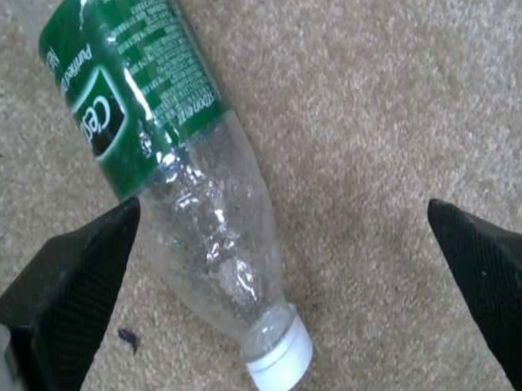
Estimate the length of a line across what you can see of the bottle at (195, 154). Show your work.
True size ~ 6.1 cm
Opposite edges: (116, 194), (243, 131)
Apparent size = sqrt((243 - 116)**2 + (194 - 131)**2) = 142 px
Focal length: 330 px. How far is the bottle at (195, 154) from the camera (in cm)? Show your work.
Distance from the camera = focal length * true size / apparent size = 330 * 6.1 / 142 = 14.2 cm
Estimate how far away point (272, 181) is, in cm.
17.5
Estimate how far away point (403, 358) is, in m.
0.18
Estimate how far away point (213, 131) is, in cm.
14.5
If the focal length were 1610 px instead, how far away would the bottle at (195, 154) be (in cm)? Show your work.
Distance from the camera = focal length * true size / apparent size = 1610 * 6.1 / 142 = 69.2 cm
